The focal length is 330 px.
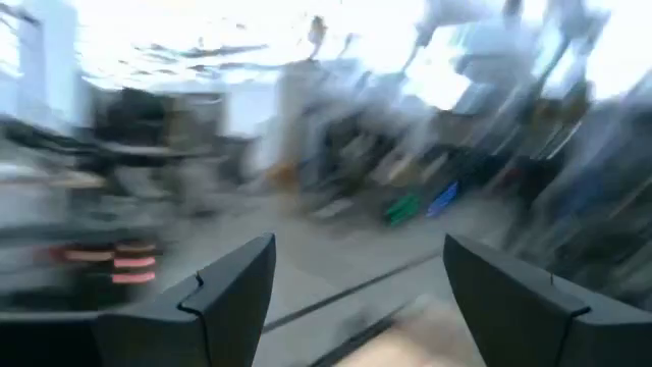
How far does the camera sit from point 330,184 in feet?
16.63

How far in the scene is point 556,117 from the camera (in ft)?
14.18

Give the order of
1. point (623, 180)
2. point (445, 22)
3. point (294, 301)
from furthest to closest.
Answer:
1. point (445, 22)
2. point (623, 180)
3. point (294, 301)

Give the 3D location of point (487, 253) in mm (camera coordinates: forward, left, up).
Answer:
(87, -42, -18)

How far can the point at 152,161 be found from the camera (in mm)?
3394

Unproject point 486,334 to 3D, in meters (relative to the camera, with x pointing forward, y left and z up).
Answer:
(0.084, -0.040, -0.038)

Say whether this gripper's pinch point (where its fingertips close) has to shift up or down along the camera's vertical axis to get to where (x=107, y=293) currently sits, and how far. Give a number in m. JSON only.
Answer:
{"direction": "down", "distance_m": 0.740}

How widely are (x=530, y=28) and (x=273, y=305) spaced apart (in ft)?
15.49

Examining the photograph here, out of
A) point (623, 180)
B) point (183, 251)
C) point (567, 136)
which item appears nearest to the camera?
point (183, 251)

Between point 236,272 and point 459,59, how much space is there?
5.27 metres

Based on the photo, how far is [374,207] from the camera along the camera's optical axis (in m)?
5.17

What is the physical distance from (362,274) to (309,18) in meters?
3.46

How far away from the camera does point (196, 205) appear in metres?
4.20

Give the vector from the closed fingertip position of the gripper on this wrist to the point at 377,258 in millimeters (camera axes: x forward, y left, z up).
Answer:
(3740, -556, -814)

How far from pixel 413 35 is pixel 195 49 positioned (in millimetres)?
2961

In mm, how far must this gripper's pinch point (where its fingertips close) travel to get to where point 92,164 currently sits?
3347

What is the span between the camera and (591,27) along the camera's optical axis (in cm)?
420.0

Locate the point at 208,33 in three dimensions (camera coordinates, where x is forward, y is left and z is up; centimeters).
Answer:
(409.8, 150.7, 192.3)

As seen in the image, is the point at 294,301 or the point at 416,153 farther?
the point at 416,153

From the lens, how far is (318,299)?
9.402ft

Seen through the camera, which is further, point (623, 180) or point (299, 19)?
point (299, 19)

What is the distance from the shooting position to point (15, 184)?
229.7cm

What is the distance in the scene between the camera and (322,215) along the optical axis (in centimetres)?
495.0

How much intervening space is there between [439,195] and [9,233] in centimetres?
480.8

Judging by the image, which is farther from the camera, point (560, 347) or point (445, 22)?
point (445, 22)

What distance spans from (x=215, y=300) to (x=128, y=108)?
373.7 cm

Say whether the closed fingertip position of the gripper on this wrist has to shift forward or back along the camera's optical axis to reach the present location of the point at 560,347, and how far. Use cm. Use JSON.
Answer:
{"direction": "back", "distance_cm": 4.9}
